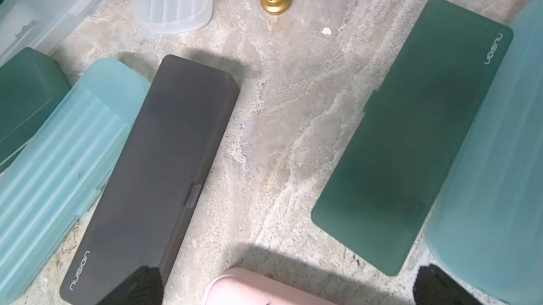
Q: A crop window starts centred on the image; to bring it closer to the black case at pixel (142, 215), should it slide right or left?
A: Left.
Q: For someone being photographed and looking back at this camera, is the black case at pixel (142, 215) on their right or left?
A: Right.
